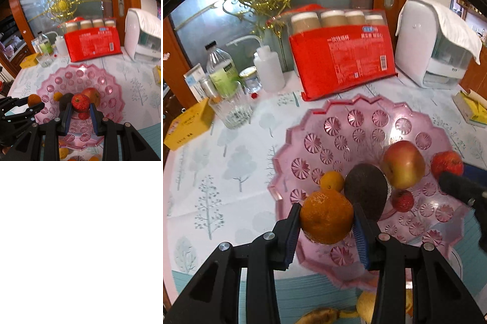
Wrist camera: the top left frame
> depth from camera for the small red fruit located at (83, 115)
Around 0.198 m
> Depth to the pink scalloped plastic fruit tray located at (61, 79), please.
Around 0.283 m
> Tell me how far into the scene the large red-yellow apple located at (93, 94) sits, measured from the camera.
Around 0.201 m
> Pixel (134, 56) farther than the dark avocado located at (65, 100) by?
Around 0.094 m
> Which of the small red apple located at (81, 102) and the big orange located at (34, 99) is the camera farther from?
The big orange
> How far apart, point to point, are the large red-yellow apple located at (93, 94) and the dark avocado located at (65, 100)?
Around 0.083 m
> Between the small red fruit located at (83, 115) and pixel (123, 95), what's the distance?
Around 0.164 m
